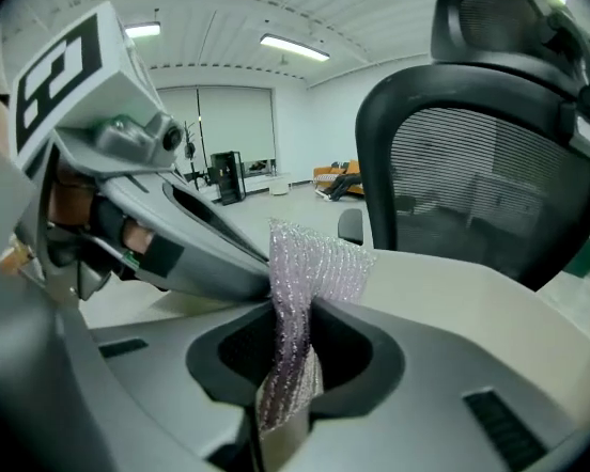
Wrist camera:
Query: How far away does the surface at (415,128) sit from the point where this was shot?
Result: 10.8 cm
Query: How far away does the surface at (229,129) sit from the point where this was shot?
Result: 297.7 cm
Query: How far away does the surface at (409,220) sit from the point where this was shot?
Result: 17.9 cm
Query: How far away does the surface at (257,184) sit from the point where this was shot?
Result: 354.8 cm
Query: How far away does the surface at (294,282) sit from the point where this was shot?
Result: 9.5 cm
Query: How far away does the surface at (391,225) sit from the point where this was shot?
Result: 18.6 cm
